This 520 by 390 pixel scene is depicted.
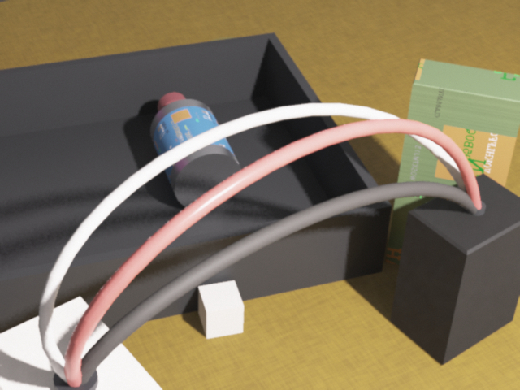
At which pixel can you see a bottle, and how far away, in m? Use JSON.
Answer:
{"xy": [201, 162], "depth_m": 0.896}

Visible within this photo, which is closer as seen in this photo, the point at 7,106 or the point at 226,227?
the point at 226,227

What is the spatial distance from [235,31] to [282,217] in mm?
354

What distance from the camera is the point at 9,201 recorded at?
933 mm

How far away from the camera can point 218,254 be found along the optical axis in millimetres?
561

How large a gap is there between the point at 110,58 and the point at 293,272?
313mm

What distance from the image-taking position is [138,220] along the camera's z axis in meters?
0.918

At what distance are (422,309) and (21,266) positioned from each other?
0.343 m

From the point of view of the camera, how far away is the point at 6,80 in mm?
975

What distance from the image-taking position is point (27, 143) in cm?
100.5

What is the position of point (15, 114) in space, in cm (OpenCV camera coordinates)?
(-24.5, -8.1, 100.2)

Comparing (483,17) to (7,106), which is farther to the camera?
(483,17)

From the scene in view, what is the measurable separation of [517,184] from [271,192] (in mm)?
245

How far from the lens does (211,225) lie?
91.6cm

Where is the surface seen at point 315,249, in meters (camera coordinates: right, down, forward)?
(0.046, 0.046, 0.835)

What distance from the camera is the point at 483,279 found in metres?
0.758

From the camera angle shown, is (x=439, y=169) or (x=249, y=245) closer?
(x=249, y=245)

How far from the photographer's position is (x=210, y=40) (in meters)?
1.184
